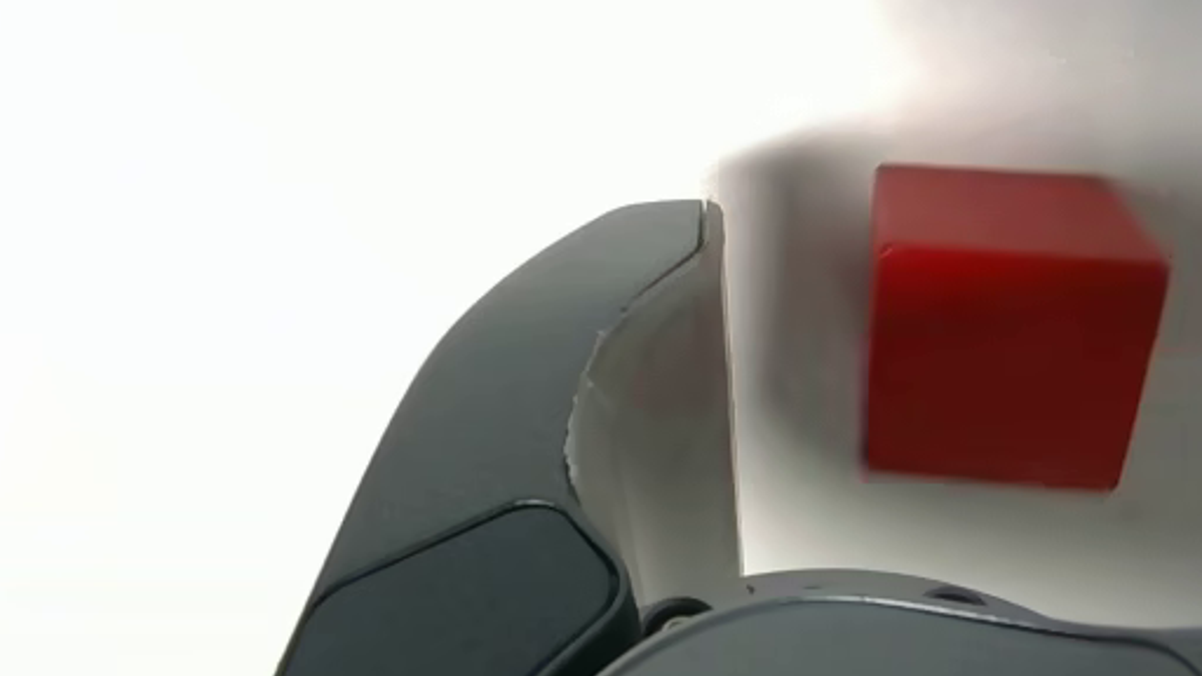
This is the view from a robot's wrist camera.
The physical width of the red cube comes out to 39 mm.
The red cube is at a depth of 126 mm.
